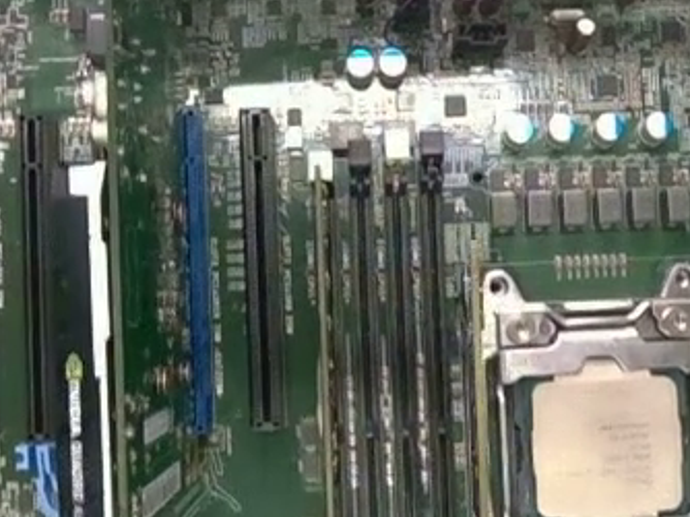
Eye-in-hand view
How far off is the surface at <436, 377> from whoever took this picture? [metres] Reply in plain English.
The surface at <436, 377> lies at roughly 0.234 m from the camera.
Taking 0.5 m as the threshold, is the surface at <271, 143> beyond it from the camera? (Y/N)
N
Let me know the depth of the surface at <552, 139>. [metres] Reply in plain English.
The surface at <552, 139> sits 0.232 m from the camera.
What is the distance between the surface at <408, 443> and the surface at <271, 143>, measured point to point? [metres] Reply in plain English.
A straight line from the surface at <408, 443> to the surface at <271, 143> would be 0.094 m long.
